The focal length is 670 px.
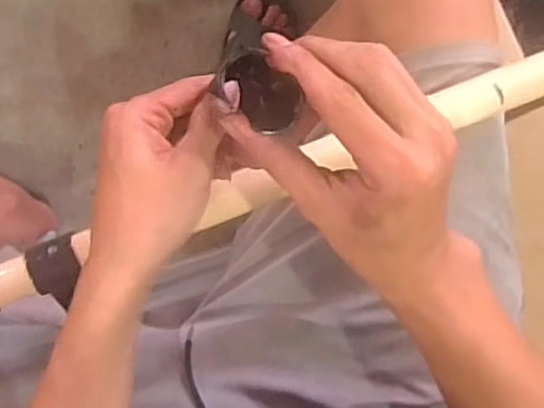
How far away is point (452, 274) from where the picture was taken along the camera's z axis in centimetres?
36.1

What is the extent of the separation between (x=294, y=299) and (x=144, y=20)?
0.563 metres

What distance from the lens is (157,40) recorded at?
0.907 meters

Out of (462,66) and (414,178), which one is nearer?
(414,178)

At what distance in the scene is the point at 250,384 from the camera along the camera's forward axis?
18.25 inches

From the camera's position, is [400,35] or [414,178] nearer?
[414,178]

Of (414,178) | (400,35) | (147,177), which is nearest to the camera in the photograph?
(414,178)

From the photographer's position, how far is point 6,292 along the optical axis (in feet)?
1.368

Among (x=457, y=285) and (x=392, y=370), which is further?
(x=392, y=370)

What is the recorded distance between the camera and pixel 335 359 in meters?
0.479

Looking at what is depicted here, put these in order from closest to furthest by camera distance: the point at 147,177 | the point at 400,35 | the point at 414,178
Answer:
1. the point at 414,178
2. the point at 147,177
3. the point at 400,35

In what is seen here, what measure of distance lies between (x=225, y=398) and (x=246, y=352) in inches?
1.56

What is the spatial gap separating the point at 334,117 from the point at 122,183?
0.111 m

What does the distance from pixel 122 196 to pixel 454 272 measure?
0.575ft

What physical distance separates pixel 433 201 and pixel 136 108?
0.157m

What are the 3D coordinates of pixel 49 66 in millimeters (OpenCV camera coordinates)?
(-312, -192, 896)

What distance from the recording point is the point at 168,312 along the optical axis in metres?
0.638

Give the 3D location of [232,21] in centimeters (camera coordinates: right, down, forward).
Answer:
(-5.5, -24.7, 89.5)

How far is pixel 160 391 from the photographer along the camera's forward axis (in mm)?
458

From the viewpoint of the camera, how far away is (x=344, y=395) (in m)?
0.465

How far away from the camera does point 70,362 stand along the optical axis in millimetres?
333

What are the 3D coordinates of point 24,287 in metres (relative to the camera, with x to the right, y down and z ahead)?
(-0.164, 0.056, 0.426)

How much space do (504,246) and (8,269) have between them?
13.18 inches
